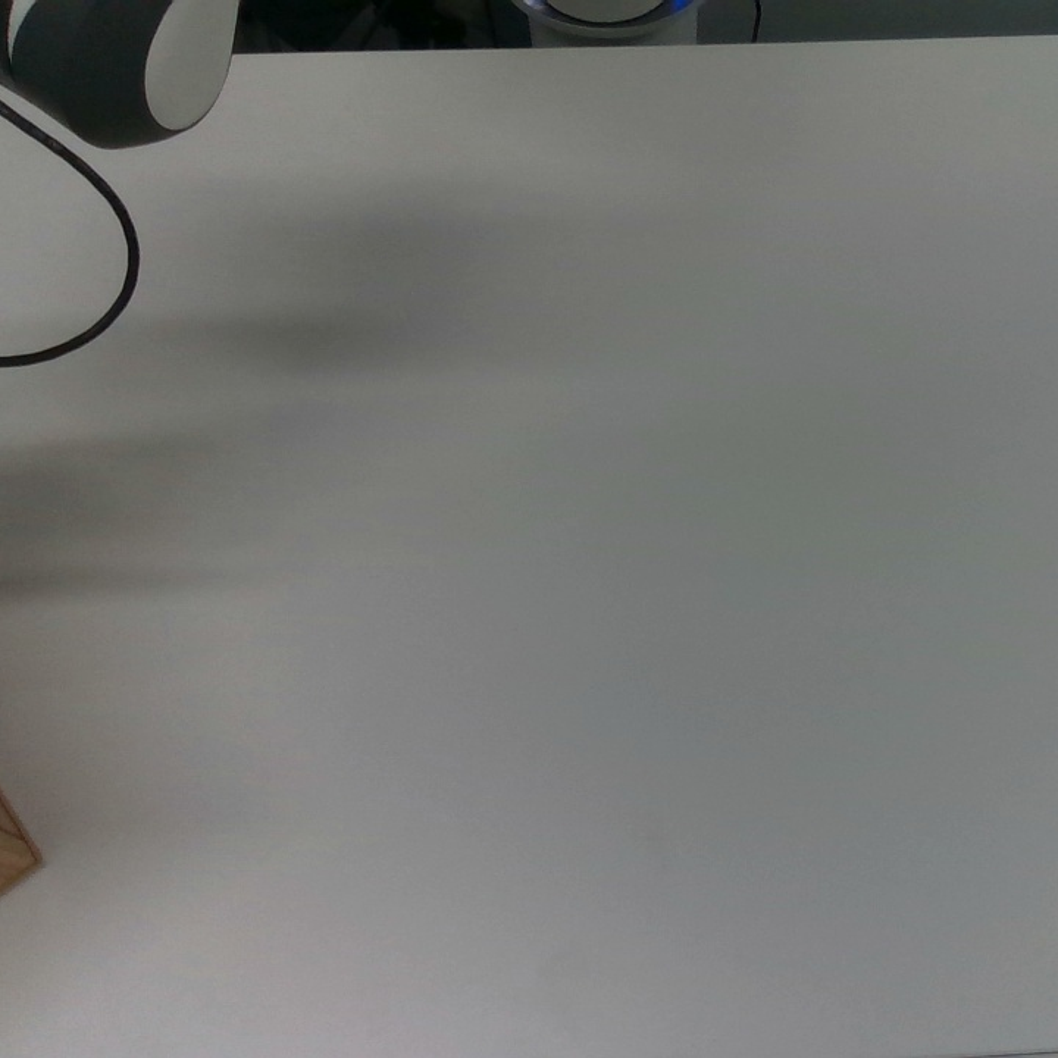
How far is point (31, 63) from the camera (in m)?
0.577
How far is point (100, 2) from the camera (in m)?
0.561
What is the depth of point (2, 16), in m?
0.569
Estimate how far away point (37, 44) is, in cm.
57.0
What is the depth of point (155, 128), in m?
0.606
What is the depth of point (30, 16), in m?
0.566
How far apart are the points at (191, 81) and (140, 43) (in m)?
0.032
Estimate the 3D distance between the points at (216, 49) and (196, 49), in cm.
1.5
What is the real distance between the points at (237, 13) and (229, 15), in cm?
0.9
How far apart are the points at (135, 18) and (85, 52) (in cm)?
2.6
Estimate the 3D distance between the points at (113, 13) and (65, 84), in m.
0.041
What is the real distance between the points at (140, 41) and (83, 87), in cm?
3.3
